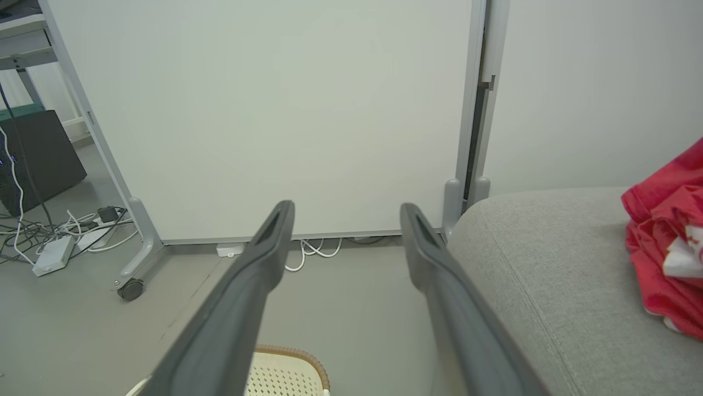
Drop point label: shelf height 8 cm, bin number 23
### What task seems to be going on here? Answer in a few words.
Possibly putting laundry in a basket

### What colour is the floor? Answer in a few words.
Plain grey

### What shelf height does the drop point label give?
The label gives a shelf height of 8 cm.

### Looking at this photo, what's the depth of the seat at (549, 264)?
29.0 cm

### Compare the depth of the point at (56, 197) and the point at (485, 128). Which is farther?
the point at (56, 197)

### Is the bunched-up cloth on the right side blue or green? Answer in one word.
Red

